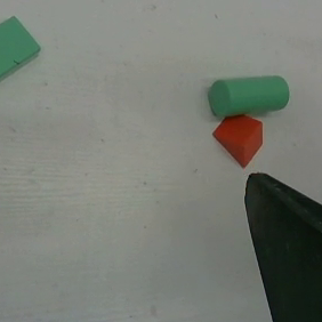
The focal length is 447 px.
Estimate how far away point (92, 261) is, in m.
0.297
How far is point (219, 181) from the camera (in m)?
0.351
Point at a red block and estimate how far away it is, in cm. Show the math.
Location: (239, 138)
Endpoints: (225, 119), (257, 150)
Span in pixels = sqrt((257 - 225)**2 + (150 - 119)**2) = 45 px
Physical span ~ 3.5 cm
Depth = focal length * physical span / span in pixels = 447 * 3.5 / 45 = 34.8 cm
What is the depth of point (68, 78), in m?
0.320
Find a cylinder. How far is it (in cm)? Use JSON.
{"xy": [249, 95], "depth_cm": 34.5}
